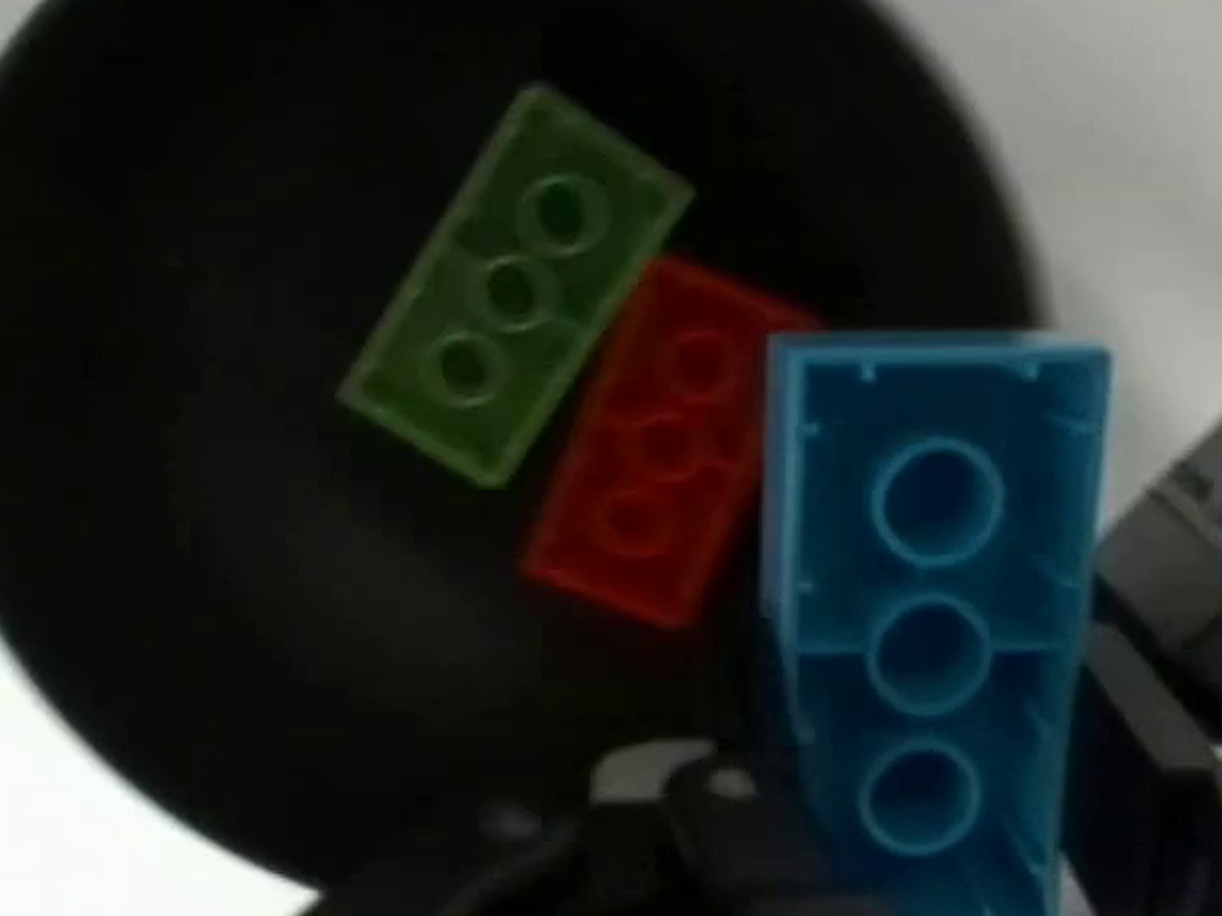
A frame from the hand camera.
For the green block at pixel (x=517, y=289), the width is 3.4 cm.
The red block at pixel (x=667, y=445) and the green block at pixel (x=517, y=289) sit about 3.8 cm from each other.
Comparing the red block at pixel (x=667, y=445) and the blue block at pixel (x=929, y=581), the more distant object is the red block.
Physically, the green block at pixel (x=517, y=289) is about 6.5 cm in length.
